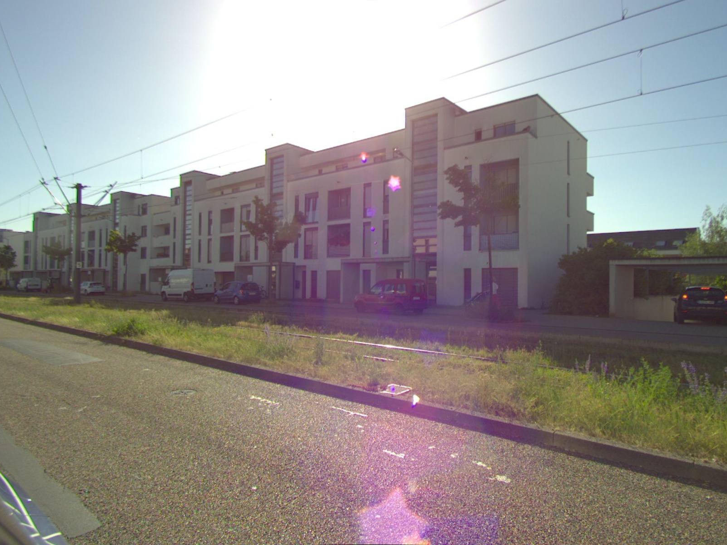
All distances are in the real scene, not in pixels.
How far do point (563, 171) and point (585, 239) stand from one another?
6.52 metres

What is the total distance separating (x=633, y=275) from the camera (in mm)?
21755

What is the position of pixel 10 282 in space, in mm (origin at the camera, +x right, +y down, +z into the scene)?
(-60856, 1616, 79745)

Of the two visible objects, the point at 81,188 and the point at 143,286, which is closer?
the point at 81,188

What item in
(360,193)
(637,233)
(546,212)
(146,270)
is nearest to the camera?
(546,212)

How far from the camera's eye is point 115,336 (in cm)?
1080

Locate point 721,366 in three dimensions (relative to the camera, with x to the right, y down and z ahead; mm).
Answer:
(6642, 1689, 8256)

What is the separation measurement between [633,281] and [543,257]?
5.89 m

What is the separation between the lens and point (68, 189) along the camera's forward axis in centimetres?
2818

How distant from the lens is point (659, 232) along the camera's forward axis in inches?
2568

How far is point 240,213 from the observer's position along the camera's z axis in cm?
4382

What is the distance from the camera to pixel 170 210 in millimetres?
61409

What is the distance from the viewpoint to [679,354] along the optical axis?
949cm

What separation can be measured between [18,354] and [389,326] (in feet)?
33.6

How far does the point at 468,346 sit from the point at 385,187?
23.1 meters

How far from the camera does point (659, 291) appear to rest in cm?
2529

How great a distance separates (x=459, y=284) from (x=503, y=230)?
166 inches

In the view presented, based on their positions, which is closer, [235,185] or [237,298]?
[237,298]

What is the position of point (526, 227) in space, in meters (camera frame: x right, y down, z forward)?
(9.20, -2.46, 25.32)

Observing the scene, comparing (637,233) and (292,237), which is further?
(637,233)

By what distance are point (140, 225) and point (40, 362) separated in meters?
58.5

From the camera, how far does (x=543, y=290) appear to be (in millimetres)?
27012

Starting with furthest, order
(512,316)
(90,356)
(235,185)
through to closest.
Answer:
1. (235,185)
2. (512,316)
3. (90,356)
